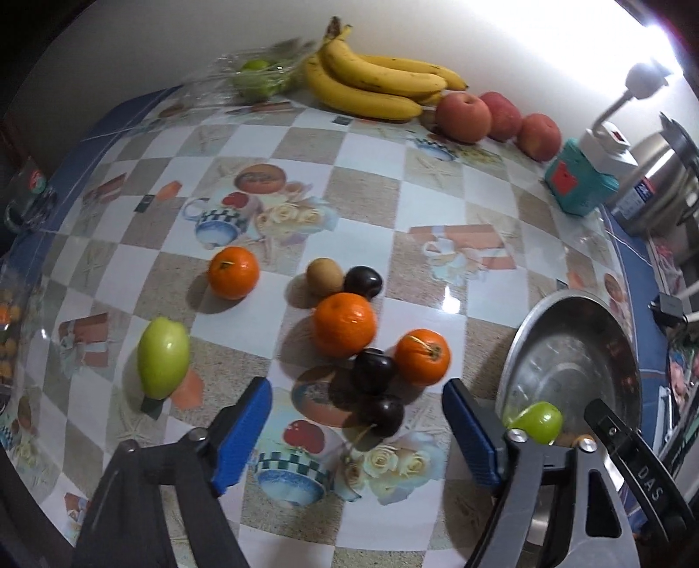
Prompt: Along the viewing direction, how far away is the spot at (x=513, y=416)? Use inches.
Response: Around 6.7 inches.

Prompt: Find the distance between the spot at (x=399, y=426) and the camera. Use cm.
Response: Depth: 15.1 centimetres.

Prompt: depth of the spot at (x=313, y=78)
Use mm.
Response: Around 245 millimetres.

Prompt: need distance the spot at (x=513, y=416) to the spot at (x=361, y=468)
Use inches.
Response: ~4.8 inches

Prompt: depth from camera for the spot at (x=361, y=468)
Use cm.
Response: Maybe 15.1 centimetres.

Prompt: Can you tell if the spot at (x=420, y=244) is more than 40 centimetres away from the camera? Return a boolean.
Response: false

